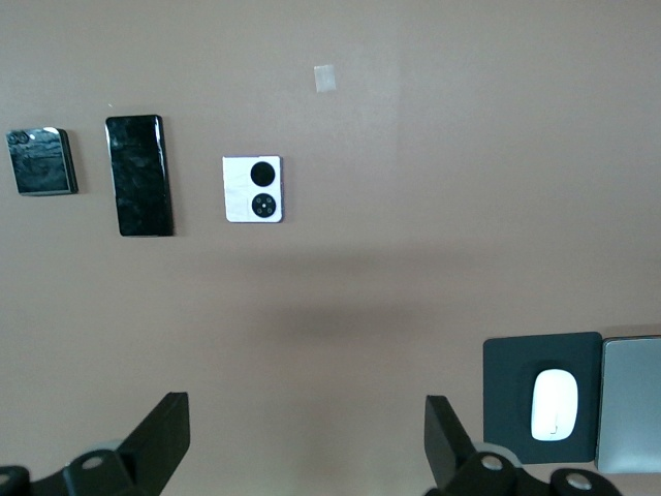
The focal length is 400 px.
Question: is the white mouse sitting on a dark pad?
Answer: Yes, the white mouse is on a dark pad.

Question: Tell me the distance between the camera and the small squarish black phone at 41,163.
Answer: 0.522 metres

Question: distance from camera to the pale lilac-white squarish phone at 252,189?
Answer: 0.518 metres

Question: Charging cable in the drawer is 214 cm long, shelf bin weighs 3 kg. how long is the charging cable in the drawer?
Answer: 214 cm

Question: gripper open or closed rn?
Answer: open, fingers wide apart

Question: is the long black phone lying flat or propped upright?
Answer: It's lying flat.

